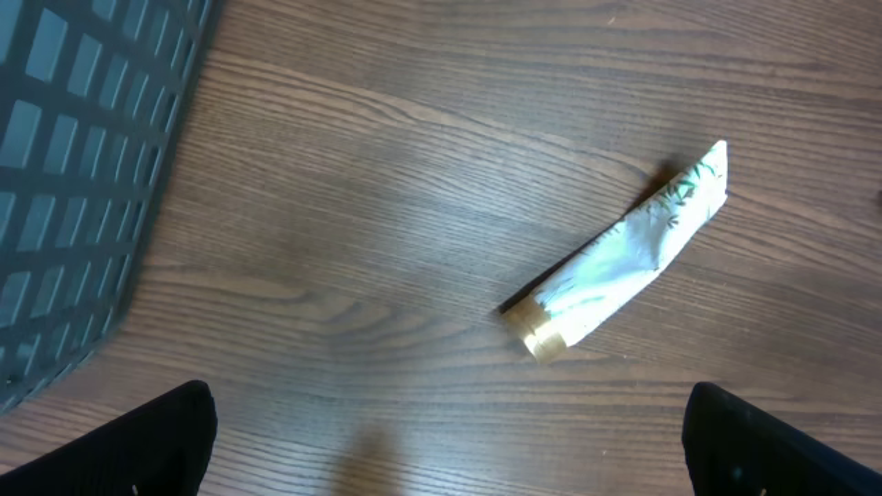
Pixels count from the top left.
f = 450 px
Question: how far left-right is the grey plastic basket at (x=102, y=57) relative to the hand
Measure in centimetres. Roughly is fine.
Answer: left 15

Question: how far left-right is the white tube relative to the hand
Measure in centimetres. Roughly is fine.
Answer: right 13

Question: Estimate the vertical offset, in the gripper frame, from the end-effector axis to the grey plastic basket. Measure in centimetres. Roughly is fine.
Answer: up 6

